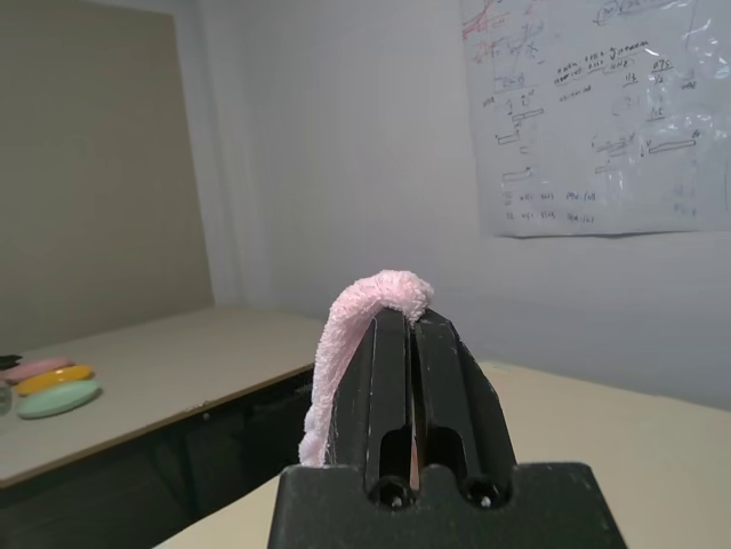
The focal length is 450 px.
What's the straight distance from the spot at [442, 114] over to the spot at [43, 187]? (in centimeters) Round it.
156
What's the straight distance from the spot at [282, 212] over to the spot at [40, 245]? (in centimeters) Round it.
99
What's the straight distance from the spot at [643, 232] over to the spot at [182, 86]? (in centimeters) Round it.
200
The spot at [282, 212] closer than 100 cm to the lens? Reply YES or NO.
NO.
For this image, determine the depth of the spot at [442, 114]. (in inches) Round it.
53
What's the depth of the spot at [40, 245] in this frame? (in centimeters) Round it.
176
